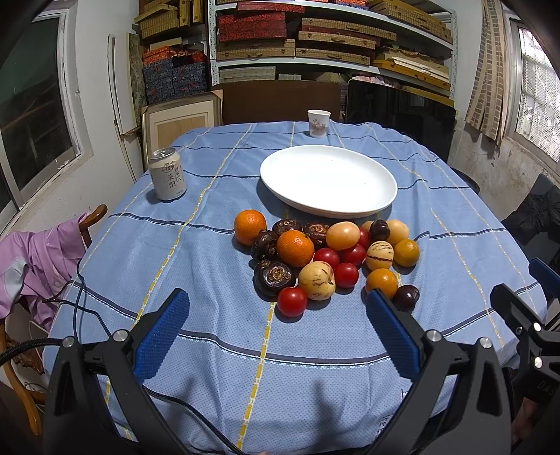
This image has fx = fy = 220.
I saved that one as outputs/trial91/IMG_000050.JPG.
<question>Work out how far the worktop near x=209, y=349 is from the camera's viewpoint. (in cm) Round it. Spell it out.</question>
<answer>Seventeen centimetres</answer>
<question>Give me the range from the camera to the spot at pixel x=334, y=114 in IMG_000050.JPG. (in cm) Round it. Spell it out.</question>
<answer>One hundred thirty-two centimetres</answer>
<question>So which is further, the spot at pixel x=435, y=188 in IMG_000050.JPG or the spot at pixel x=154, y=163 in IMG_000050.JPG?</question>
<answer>The spot at pixel x=435, y=188 in IMG_000050.JPG</answer>
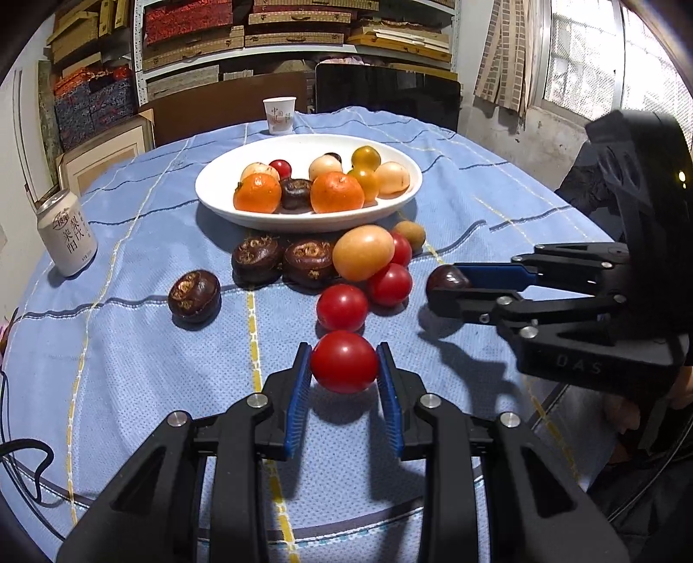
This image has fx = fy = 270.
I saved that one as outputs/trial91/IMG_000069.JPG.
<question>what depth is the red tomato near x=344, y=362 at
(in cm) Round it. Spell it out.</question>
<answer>Ten centimetres</answer>
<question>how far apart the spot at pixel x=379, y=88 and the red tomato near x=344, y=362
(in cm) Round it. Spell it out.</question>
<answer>One hundred fifty-six centimetres</answer>
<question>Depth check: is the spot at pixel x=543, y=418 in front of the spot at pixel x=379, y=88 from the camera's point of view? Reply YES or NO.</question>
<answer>YES</answer>
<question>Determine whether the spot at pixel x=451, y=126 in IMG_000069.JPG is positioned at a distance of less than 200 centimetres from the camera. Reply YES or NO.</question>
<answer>YES</answer>
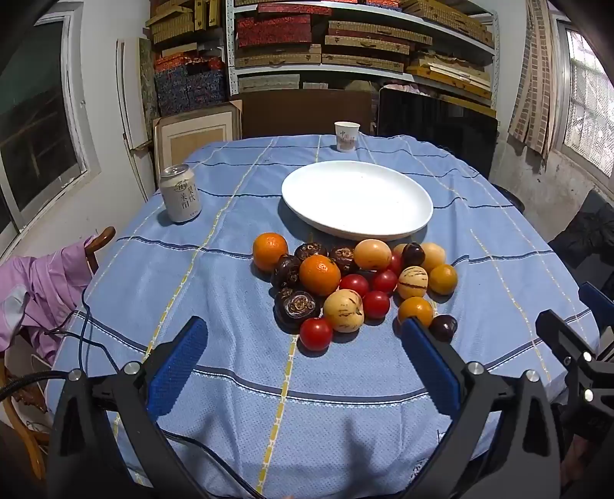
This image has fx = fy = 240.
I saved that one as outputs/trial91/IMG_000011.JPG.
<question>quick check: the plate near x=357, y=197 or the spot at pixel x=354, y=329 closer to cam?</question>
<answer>The spot at pixel x=354, y=329</answer>
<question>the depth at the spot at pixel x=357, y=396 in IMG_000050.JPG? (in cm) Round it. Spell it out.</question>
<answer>Fourteen centimetres</answer>
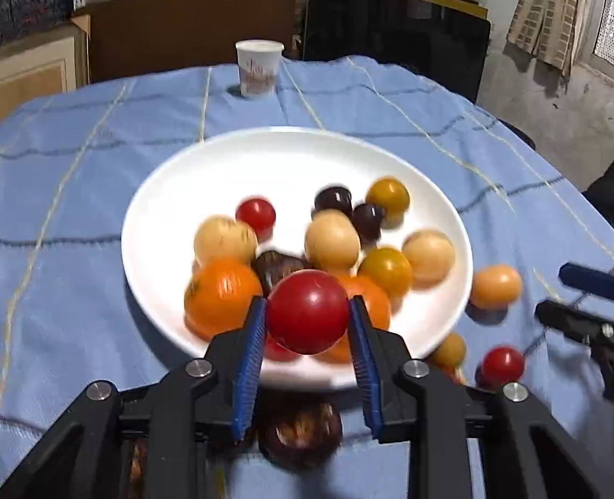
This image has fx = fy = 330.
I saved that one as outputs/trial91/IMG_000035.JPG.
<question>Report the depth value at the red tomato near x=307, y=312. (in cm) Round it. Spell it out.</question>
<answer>Eleven centimetres</answer>
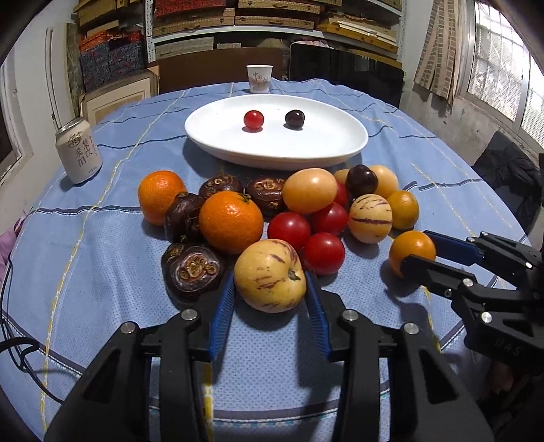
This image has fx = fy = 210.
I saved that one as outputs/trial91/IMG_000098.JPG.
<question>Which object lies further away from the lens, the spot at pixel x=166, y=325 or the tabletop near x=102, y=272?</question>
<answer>The tabletop near x=102, y=272</answer>
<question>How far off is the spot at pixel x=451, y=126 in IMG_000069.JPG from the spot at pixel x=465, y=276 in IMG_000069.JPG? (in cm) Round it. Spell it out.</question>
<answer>One hundred eighty-four centimetres</answer>
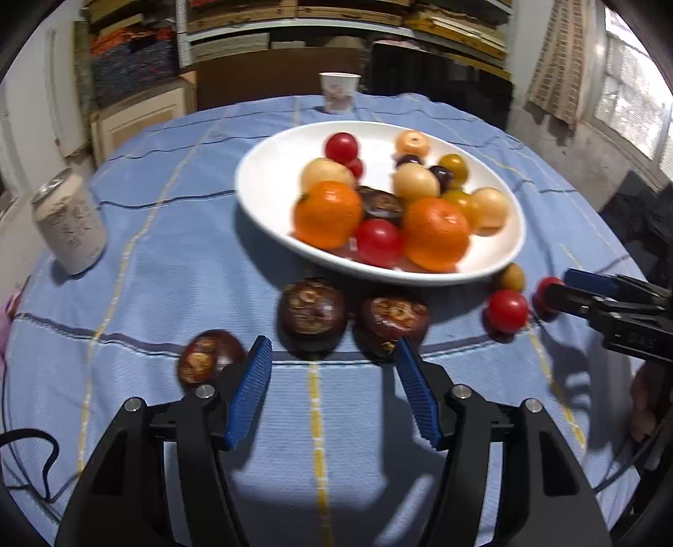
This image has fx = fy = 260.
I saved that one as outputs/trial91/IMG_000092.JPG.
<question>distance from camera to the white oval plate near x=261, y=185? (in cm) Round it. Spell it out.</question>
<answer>Twenty centimetres</answer>
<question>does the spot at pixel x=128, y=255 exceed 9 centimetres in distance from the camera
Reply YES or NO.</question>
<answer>YES</answer>
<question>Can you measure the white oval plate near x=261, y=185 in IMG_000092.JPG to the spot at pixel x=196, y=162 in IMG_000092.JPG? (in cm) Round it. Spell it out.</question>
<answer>Sixteen centimetres</answer>
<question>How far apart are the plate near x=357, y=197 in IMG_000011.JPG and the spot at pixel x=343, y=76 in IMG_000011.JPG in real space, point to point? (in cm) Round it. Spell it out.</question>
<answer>One hundred thirty-three centimetres</answer>
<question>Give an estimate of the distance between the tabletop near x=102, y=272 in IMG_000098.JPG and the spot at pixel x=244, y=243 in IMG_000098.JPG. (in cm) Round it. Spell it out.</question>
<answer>Twelve centimetres</answer>
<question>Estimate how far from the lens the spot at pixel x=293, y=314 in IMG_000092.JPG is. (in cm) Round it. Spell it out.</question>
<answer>Thirteen centimetres</answer>
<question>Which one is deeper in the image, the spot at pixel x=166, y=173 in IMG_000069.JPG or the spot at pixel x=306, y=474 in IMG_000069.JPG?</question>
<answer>The spot at pixel x=166, y=173 in IMG_000069.JPG</answer>
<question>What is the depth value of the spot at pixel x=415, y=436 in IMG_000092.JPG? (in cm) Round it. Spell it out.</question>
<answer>Eleven centimetres</answer>
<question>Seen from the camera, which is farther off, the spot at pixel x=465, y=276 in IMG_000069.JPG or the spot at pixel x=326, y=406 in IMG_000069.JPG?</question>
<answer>The spot at pixel x=465, y=276 in IMG_000069.JPG</answer>
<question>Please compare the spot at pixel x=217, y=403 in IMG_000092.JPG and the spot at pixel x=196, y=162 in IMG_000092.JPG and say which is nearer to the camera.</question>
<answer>The spot at pixel x=217, y=403 in IMG_000092.JPG</answer>
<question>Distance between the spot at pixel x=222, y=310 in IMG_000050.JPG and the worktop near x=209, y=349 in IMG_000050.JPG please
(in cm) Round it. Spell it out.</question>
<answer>Five centimetres</answer>
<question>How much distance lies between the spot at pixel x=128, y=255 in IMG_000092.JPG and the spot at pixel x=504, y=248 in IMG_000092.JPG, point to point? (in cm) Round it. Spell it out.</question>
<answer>Thirty-one centimetres</answer>
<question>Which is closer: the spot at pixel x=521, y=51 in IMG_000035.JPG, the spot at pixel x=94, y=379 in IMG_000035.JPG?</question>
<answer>The spot at pixel x=94, y=379 in IMG_000035.JPG</answer>
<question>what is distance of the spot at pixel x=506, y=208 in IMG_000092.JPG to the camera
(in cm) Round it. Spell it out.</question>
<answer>Eighteen centimetres</answer>
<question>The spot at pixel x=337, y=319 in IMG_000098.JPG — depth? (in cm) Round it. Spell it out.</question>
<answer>Eight centimetres</answer>
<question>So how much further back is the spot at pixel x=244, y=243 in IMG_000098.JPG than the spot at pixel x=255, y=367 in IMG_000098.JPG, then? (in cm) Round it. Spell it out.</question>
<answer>Three centimetres</answer>
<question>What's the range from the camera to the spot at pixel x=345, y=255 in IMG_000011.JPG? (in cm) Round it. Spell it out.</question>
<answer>Twenty-eight centimetres</answer>
